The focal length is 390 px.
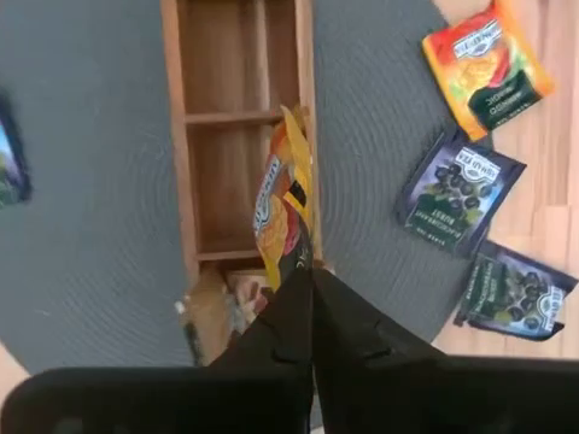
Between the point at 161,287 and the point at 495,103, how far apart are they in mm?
260

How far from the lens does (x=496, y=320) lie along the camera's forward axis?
10.81 inches

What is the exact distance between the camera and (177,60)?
206 mm

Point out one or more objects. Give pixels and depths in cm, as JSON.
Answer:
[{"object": "tray", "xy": [240, 134], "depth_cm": 25.4}]

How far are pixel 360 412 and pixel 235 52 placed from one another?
0.23 metres

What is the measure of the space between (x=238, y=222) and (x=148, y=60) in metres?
0.12

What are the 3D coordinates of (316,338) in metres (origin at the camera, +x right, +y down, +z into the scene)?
(0.006, 0.026, 0.085)

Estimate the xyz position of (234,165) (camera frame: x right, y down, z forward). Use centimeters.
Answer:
(-3.6, -3.4, 25.6)

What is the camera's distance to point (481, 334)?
0.29m

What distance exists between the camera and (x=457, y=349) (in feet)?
0.96

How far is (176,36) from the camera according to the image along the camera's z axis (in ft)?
0.67

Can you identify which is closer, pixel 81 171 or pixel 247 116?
pixel 247 116

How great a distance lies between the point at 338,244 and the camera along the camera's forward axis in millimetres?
277

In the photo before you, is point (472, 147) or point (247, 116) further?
point (472, 147)

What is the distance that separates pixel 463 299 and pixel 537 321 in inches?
1.89

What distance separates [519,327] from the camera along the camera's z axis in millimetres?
272

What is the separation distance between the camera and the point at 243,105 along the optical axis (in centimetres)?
25.2

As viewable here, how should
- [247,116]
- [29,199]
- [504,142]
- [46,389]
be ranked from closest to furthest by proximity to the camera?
[46,389] → [247,116] → [29,199] → [504,142]
